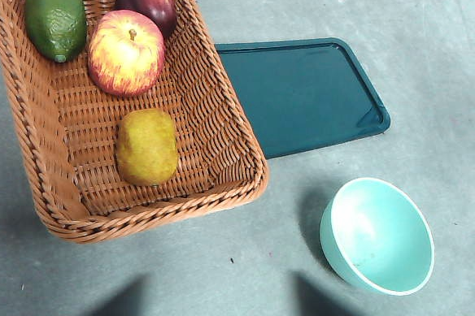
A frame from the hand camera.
- Tell me which way, left or right, the TCP should go for the golden oval fruit seen at (147, 147).
= left
- what's the side-to-side gap from the fingers to the basket seen at (37, 160)
Measure in centimetres. No need to be exact. Positive means right.
= -14
- By how much should the gripper move forward to bring its tips level with the basket seen at (37, 160) (centimetres)? No need to be exact.
= 16
- Ignoring left-right and up-down, how far ahead of the fingers along the approach axis is the golden oval fruit seen at (147, 147) (centimetres)? No need to be exact.
= 20
